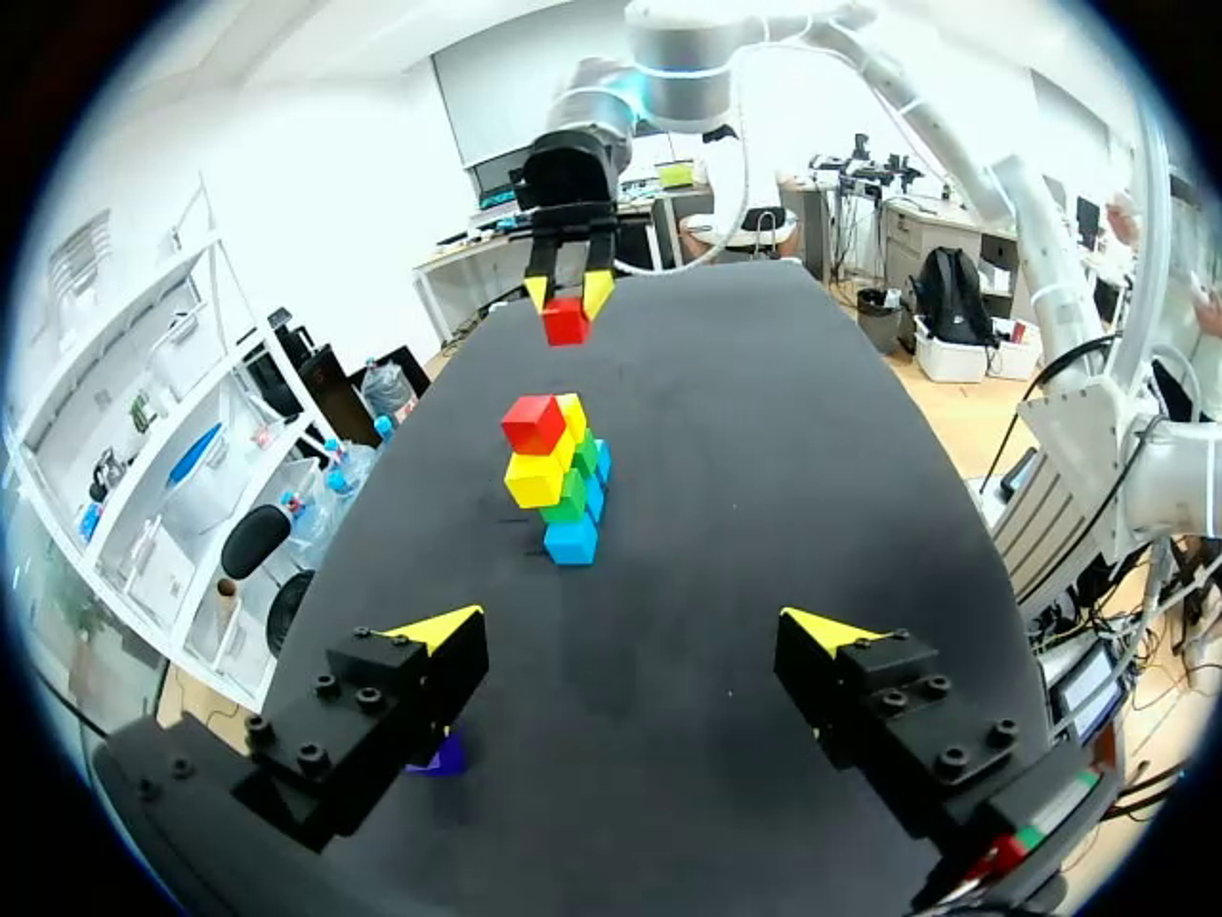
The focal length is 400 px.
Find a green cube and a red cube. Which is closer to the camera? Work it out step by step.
Green cube: at (569, 511), depth ≈ 29.1 cm
Red cube: at (531, 425), depth ≈ 25.5 cm
Comparison: 25.5 < 29.1
Answer: red cube
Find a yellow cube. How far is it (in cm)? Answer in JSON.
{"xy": [575, 428], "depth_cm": 31.5}
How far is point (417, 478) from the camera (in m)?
0.44
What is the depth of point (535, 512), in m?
0.36
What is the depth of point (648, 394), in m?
0.46
